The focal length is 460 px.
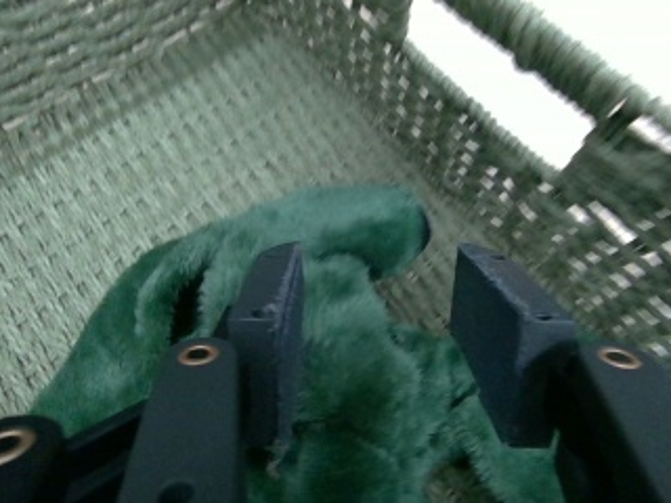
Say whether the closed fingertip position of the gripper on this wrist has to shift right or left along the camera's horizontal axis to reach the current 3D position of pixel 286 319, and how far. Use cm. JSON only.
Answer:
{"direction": "left", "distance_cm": 1.9}

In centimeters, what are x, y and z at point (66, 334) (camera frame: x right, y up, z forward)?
(-12.9, -4.0, 21.9)

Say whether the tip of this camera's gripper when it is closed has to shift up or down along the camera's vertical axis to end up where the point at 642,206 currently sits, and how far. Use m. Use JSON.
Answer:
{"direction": "up", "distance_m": 0.021}

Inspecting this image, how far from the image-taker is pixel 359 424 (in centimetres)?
13.3

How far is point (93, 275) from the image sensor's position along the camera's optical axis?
0.752 ft

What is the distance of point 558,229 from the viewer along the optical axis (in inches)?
6.73

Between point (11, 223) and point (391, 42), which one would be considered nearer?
point (391, 42)

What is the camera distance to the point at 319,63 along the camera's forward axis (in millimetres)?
264

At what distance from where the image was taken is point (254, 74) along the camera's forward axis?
270 millimetres

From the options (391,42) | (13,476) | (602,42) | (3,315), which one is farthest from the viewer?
(602,42)

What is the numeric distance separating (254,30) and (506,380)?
0.271 meters

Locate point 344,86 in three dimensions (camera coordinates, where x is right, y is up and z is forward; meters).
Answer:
(0.005, 0.093, 0.256)

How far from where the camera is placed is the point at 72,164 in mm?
255

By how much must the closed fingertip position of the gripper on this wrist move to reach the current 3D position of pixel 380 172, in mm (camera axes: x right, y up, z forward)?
(13, 49, 125)

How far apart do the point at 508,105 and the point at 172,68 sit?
0.199 m

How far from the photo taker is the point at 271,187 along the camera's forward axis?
9.47 inches

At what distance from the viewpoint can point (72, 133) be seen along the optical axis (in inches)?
10.36

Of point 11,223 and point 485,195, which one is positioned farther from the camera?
point 11,223

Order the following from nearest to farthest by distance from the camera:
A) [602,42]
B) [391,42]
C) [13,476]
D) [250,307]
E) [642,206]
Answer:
1. [13,476]
2. [250,307]
3. [642,206]
4. [391,42]
5. [602,42]

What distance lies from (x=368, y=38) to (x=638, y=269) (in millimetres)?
145

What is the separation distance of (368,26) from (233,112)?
98mm

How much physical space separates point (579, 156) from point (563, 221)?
35 mm

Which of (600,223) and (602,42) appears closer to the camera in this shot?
(600,223)

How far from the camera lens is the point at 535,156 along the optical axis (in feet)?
0.510

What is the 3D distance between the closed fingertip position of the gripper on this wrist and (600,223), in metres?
0.087

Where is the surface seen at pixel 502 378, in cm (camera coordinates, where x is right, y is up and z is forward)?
(3.0, -2.3, 8.1)

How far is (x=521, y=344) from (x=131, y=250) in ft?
0.684
